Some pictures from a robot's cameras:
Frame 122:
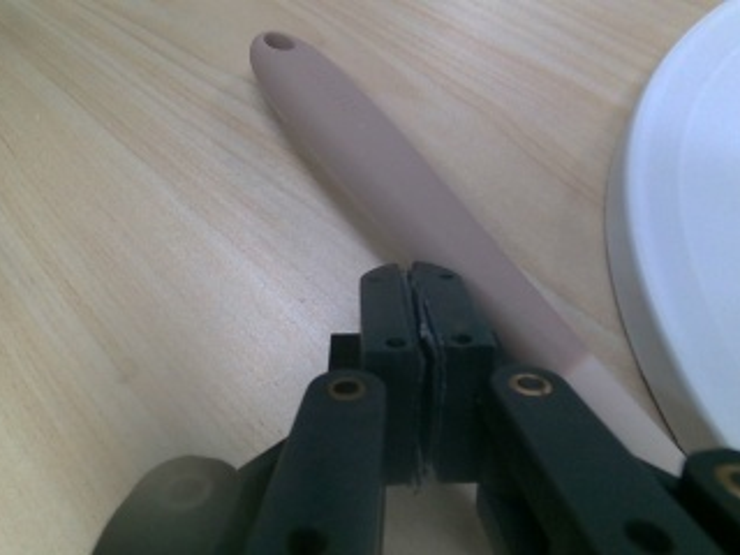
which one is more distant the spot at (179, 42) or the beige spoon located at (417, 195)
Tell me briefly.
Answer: Looks like the spot at (179, 42).
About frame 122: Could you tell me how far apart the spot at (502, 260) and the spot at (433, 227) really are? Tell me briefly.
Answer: Roughly 1.4 cm.
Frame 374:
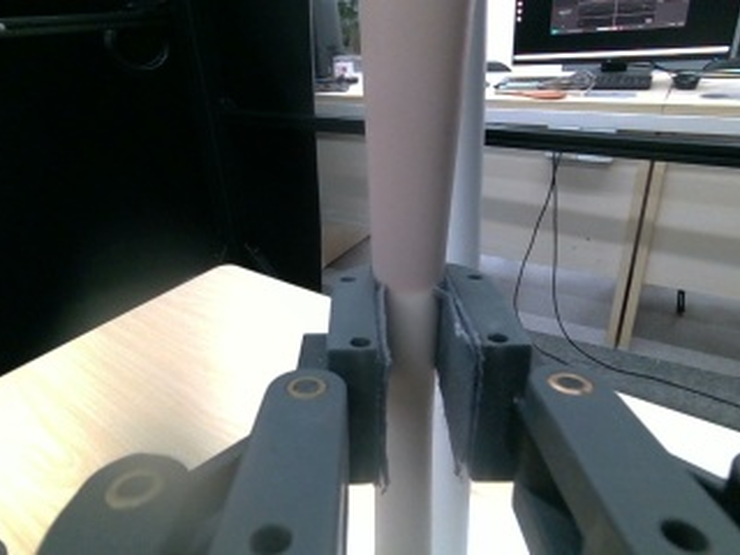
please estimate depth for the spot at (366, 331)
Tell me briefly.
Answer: The depth is 7.9 cm.
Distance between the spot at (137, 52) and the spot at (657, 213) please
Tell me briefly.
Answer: Best guess: 154.0 cm.
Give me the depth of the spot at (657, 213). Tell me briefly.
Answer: Around 135.1 cm.
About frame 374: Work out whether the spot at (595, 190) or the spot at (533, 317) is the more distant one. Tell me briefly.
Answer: the spot at (533, 317)
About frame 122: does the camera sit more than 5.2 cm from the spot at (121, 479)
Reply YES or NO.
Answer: YES.
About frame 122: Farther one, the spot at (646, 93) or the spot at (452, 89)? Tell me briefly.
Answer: The spot at (452, 89) is farther.
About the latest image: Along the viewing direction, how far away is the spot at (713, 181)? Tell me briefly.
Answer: 125.0 cm or so.
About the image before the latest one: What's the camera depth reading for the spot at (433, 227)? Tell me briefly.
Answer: About 9.8 cm.
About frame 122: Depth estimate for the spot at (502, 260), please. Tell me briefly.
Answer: About 9.5 cm.
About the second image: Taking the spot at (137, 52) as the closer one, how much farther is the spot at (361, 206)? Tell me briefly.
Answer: Roughly 43.3 cm.
